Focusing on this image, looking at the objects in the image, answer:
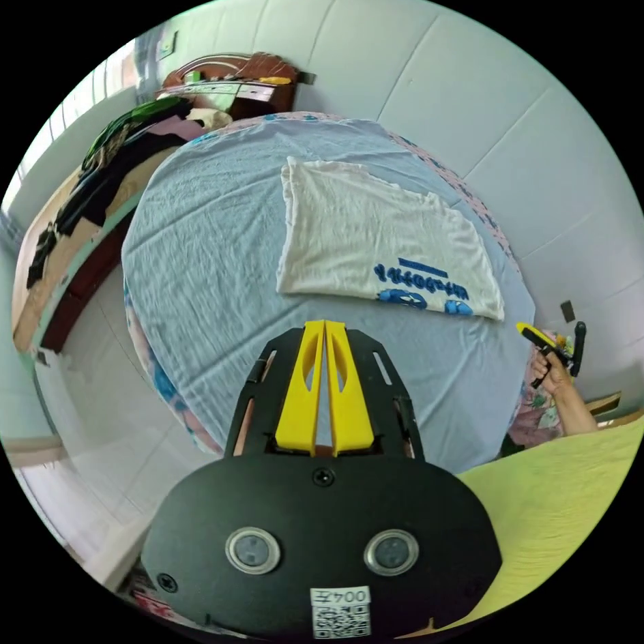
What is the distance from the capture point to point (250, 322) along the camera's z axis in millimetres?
260

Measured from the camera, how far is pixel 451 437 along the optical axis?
28.3 cm

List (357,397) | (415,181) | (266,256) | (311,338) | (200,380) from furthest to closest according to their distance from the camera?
(415,181) > (266,256) > (200,380) > (311,338) > (357,397)

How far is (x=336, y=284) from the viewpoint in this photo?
0.953 feet

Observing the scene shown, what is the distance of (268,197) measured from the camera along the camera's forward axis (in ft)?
1.087

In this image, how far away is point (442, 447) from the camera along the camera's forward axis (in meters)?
0.274

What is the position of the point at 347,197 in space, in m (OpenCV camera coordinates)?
(0.056, -0.272, 0.369)

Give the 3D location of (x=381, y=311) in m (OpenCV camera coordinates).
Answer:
(0.101, -0.018, 0.316)

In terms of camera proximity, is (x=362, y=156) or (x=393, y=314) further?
(x=362, y=156)

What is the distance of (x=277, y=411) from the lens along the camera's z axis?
2.69 inches

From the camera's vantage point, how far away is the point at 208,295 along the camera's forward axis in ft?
0.835

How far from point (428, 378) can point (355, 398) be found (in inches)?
11.75

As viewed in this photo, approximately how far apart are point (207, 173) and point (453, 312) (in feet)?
2.064

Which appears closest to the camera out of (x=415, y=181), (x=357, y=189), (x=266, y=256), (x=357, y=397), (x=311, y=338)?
(x=357, y=397)

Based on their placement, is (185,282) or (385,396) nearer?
(385,396)

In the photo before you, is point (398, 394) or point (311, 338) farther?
point (311, 338)

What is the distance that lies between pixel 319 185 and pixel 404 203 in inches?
8.97

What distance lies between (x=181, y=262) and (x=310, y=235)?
22.0 centimetres

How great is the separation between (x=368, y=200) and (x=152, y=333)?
483 millimetres

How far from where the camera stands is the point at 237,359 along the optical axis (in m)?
0.241

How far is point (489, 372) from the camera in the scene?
35.2cm

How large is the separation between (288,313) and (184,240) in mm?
231

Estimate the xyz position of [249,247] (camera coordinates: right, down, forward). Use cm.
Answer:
(-11.9, -12.2, 29.1)
